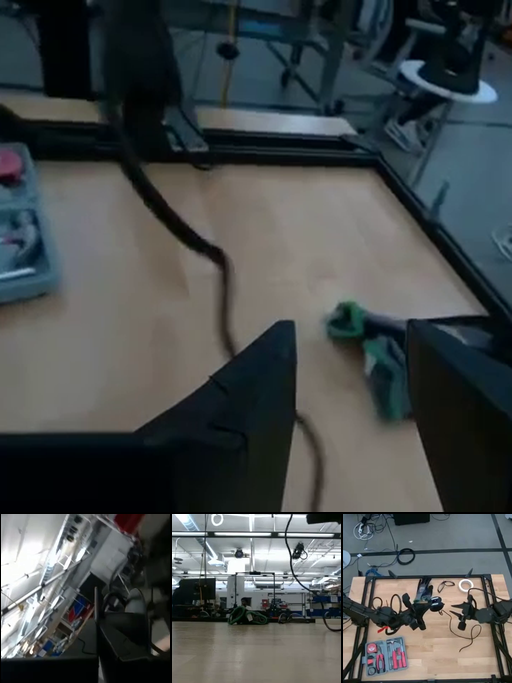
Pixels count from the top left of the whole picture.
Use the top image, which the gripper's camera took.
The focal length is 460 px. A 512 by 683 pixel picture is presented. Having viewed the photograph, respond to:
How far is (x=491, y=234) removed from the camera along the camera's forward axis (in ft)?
7.422

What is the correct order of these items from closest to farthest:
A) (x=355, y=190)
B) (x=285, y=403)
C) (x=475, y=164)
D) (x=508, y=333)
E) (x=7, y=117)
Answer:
(x=285, y=403) < (x=508, y=333) < (x=7, y=117) < (x=355, y=190) < (x=475, y=164)

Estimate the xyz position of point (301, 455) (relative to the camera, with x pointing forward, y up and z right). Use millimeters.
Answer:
(367, -160, 38)

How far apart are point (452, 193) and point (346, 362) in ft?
7.756

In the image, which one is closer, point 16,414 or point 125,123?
point 16,414

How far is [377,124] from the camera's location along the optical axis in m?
2.833

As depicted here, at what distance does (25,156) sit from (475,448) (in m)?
0.615

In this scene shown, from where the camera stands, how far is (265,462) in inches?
2.74

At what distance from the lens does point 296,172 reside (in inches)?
28.04

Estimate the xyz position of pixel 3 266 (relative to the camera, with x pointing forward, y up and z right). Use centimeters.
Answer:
(44.7, -1.0, -22.8)

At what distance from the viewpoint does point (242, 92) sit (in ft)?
9.938

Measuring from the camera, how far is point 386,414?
393mm

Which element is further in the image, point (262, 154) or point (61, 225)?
point (262, 154)

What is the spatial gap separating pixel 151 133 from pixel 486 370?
62.0cm

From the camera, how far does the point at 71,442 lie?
3.7 centimetres

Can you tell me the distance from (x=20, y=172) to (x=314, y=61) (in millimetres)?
3053

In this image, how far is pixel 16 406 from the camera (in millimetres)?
368
